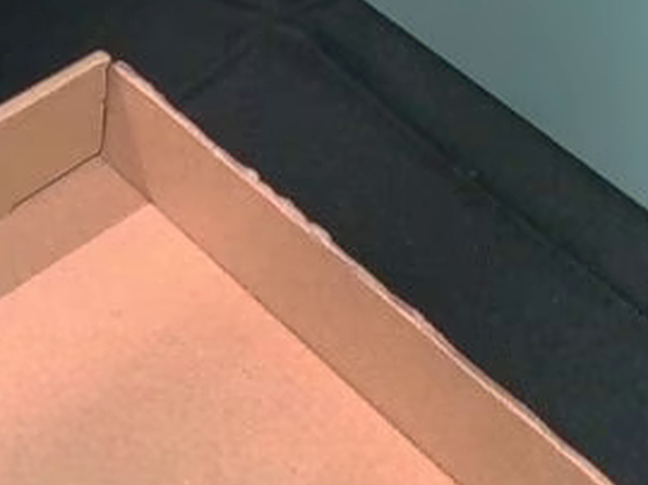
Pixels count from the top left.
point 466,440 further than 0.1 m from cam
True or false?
true
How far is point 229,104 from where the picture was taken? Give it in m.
about 0.320 m
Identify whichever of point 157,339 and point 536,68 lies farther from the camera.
point 536,68
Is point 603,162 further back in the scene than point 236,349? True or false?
true
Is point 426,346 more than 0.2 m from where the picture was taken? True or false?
true
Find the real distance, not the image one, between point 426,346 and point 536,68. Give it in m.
about 0.475 m
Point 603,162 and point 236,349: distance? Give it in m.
about 0.480 m
